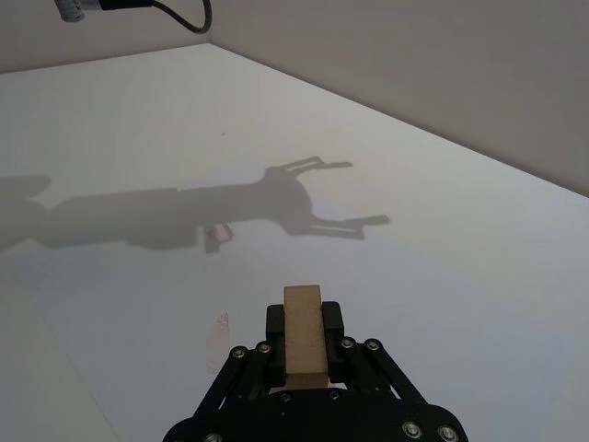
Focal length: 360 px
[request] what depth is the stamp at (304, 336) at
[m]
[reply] approx. 0.152 m
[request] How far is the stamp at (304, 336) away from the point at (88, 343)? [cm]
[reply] approx. 13.0 cm
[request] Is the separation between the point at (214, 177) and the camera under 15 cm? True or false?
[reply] false
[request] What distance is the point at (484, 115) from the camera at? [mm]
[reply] approx. 376 mm
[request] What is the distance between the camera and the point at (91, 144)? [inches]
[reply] approx. 14.4 in
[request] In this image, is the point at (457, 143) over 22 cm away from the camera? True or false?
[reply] true
